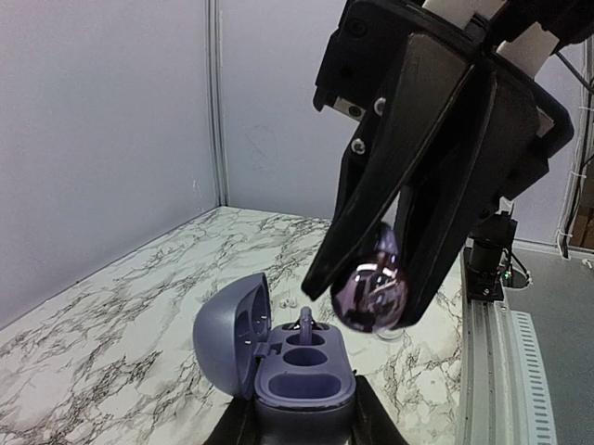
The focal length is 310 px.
d_depth(the metal rail located at x=492, y=324, the purple-blue charging case located at x=302, y=384) - 0.330 metres.
the shiny dark earbud located at x=371, y=291 distance to camera - 0.066 metres.
estimated depth of the spot at x=525, y=432 - 0.232 metres.
3D distance between the metal rail located at x=492, y=324 and the purple-blue charging case located at x=302, y=384 - 0.454 metres.
the spot at x=442, y=324-the spot at x=356, y=27 closer to camera - The spot at x=356, y=27.
the spot at x=475, y=328 distance from lens - 0.404 metres.
